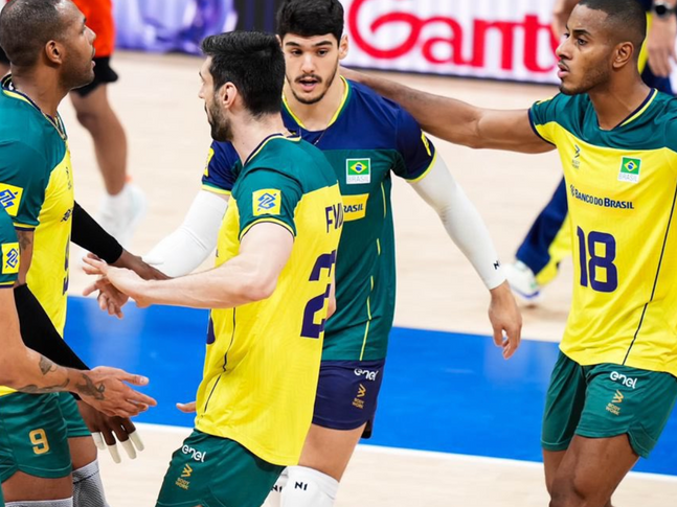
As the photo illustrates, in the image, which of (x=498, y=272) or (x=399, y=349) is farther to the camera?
(x=399, y=349)

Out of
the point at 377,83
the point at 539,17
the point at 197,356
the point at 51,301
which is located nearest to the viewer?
the point at 51,301

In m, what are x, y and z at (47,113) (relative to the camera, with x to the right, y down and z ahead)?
(-0.79, -0.38, 9.02)

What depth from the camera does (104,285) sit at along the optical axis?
8.85 meters

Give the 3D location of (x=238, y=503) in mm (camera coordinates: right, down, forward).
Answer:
(-256, 638, 8489)

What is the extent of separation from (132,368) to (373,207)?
4.55 metres

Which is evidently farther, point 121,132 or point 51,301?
point 121,132

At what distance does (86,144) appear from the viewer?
21.8 metres

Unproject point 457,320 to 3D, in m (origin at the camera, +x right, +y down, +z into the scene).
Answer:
(0.59, 0.33, 16.38)

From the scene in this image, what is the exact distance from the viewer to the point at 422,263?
708 inches

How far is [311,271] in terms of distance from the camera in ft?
28.6

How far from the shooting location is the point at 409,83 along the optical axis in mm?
24249

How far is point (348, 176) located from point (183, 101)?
13571 mm

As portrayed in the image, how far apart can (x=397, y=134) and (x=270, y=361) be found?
1.64 meters

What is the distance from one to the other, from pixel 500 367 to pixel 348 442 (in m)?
5.47

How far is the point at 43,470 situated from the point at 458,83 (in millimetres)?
15997

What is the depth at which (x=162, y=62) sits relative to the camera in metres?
25.5

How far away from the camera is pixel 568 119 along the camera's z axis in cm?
1031

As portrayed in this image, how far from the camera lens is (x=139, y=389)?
13.8 meters

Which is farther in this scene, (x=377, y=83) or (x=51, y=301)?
(x=377, y=83)

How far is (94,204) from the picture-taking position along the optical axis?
733 inches

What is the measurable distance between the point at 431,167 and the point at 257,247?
2.14 m

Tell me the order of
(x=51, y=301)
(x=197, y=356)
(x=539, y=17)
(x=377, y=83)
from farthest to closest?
(x=539, y=17) > (x=197, y=356) > (x=377, y=83) > (x=51, y=301)
